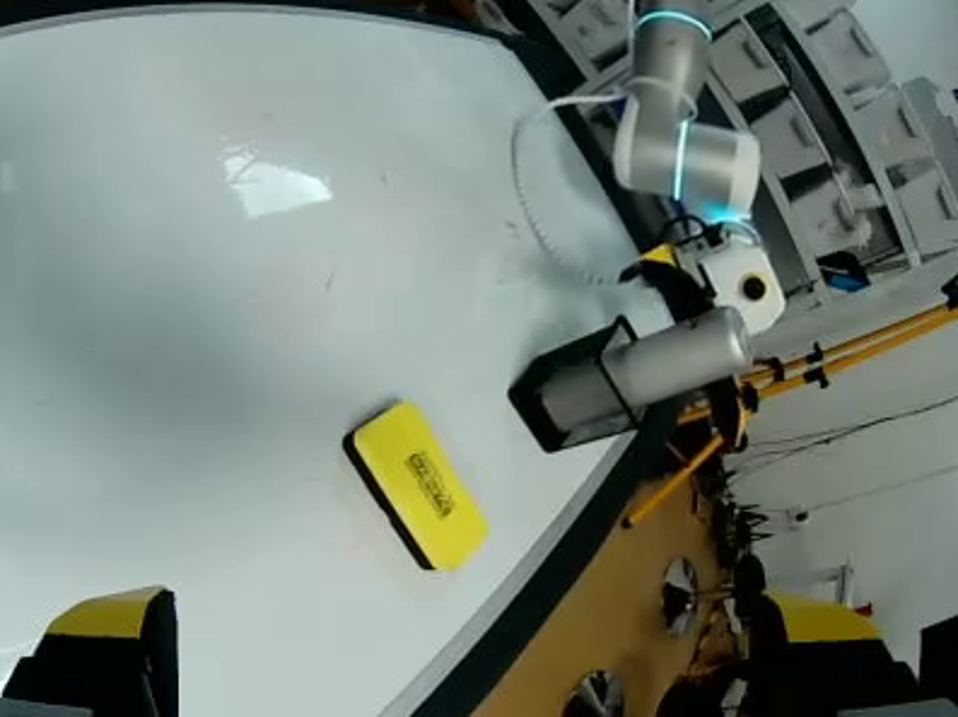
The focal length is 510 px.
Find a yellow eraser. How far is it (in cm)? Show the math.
Position in the image: (394, 452)
Edges: (375, 419), (464, 560)
Span in pixels = sqrt((464 - 375)**2 + (560 - 419)**2) = 167 px
Actual span ~ 10.9 cm
Distance from the camera = focal length * actual span / span in pixels = 510 * 10.9 / 167 = 33.3 cm
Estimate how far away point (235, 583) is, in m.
0.242
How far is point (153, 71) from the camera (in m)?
0.285
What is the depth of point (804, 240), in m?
1.611
